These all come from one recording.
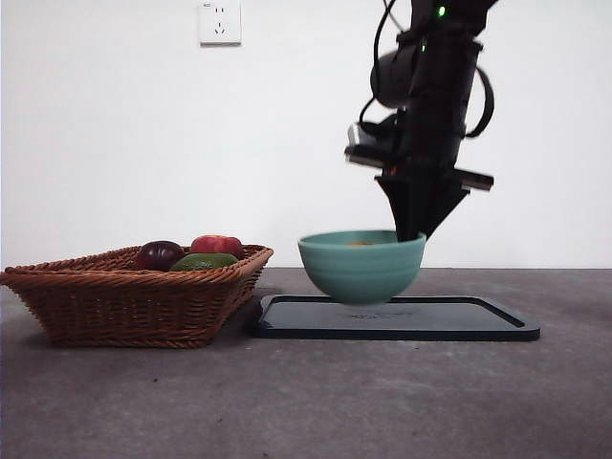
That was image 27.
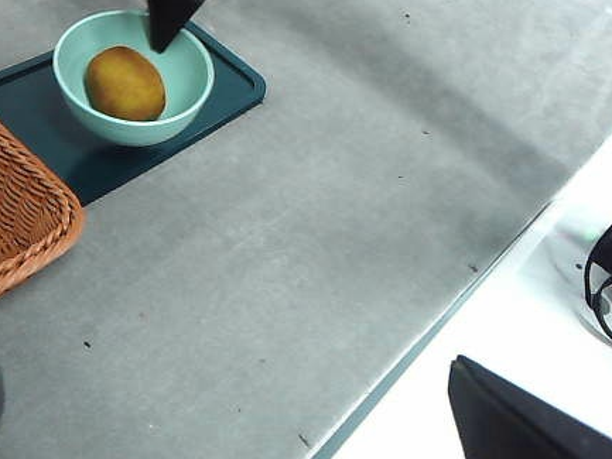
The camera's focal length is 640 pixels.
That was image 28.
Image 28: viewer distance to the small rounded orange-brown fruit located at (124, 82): 53 cm
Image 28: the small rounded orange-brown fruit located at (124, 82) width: 6 cm
